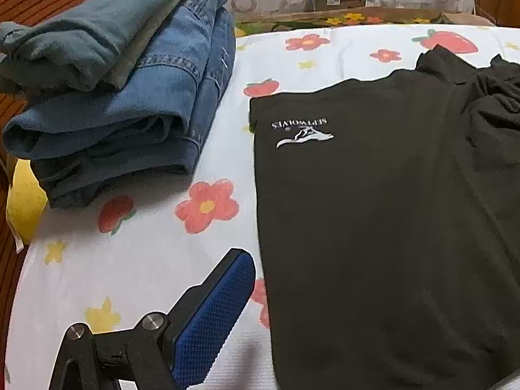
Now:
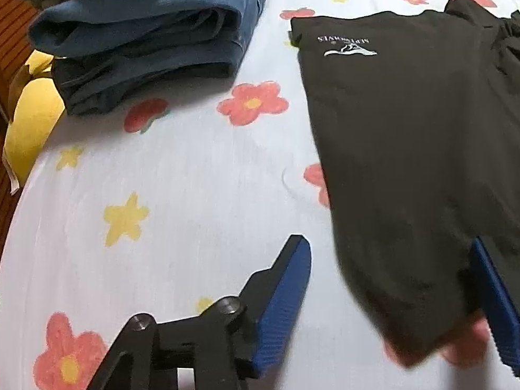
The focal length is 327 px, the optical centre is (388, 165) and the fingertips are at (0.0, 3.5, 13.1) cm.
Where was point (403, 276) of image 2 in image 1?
out of view
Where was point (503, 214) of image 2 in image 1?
[440, 334]
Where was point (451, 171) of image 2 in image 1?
[391, 285]
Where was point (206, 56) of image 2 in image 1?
[159, 159]
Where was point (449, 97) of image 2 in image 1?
[404, 186]
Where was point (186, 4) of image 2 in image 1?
[130, 113]
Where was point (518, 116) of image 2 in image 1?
[482, 200]
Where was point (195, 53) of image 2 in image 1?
[150, 156]
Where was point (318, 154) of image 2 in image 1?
[262, 268]
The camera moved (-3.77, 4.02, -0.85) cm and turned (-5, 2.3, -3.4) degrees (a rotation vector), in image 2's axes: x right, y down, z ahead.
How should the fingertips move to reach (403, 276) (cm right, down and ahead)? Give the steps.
Same point in image 1: out of view, so can't triangulate
Depth ≈ 11.8 cm
Right of the camera ≈ 0.5 cm
Down from the camera ≈ 4.2 cm
Offset = (right, down, depth) - fingertips = (0.5, 4.2, 11.8) - (0.0, 3.5, 13.1) = (0.5, 0.7, -1.3) cm
Between the fingers? yes
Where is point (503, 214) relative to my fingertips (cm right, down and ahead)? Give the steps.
Same point in image 1: (440, 334)
Lens distortion: too large to triangulate
Depth ≈ 14.2 cm
Right of the camera ≈ 5.3 cm
Down from the camera ≈ 2.2 cm
Offset = (right, down, depth) - fingertips = (5.3, 2.2, 14.2) - (0.0, 3.5, 13.1) = (5.3, -1.3, 1.1) cm
Between the fingers? no
